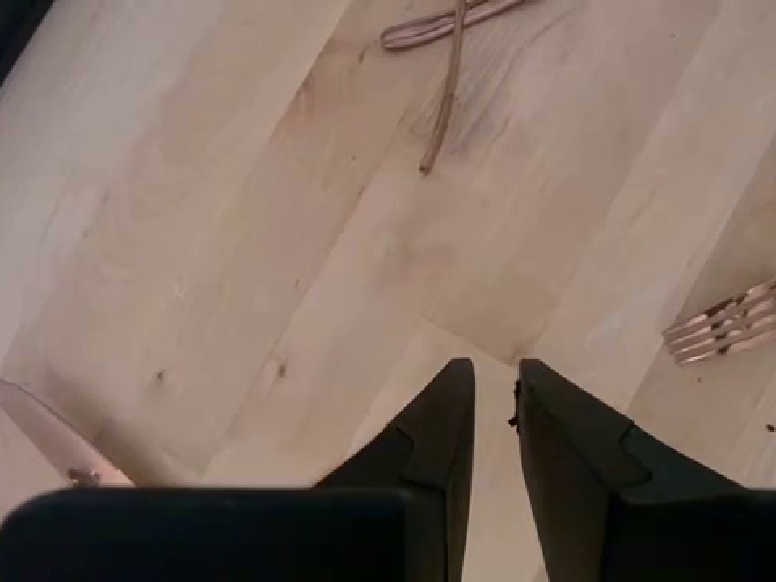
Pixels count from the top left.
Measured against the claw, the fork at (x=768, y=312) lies right.
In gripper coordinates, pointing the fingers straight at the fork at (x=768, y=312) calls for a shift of 12.3 centimeters to the right and 2.6 centimeters down.
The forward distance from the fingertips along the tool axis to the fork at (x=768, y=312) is 10.8 centimeters.
